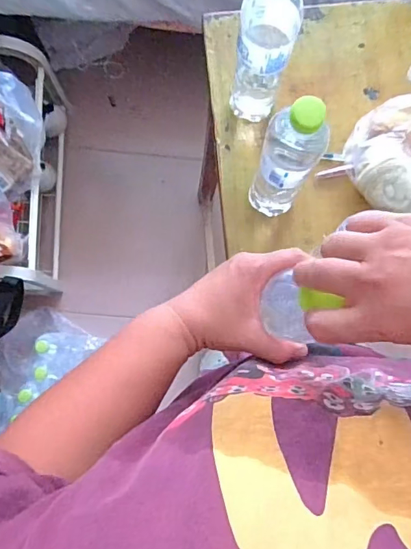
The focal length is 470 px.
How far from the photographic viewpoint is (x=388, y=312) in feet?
0.85

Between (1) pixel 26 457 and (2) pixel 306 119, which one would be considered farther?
(2) pixel 306 119

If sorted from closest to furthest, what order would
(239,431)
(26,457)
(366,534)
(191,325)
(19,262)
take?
(366,534)
(239,431)
(26,457)
(191,325)
(19,262)

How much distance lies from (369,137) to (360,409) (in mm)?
441

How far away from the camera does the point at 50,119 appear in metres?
1.36

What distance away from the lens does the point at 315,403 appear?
28.5cm

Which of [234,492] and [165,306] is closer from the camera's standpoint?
[234,492]

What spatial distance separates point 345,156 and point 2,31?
985mm

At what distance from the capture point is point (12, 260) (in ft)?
3.62

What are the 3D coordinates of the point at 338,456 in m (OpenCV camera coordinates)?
(0.071, 0.097, 0.244)

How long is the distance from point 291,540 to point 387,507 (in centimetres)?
5.3

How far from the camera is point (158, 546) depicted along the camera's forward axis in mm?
196

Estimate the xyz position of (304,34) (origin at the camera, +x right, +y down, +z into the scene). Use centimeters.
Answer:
(14.2, -34.0, 67.9)

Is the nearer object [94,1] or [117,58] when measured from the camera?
[94,1]

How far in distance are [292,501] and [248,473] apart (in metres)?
0.02

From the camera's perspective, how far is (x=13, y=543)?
0.21m

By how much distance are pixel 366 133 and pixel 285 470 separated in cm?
50.7

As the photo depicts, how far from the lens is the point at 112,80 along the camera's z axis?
1.55 m

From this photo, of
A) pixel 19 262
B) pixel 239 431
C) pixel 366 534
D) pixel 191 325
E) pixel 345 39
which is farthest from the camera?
pixel 19 262

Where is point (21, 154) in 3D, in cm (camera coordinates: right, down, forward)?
(-45.7, -29.4, 117.3)

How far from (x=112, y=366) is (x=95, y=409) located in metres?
0.04

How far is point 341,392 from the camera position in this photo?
31.2cm

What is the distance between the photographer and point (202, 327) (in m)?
0.39
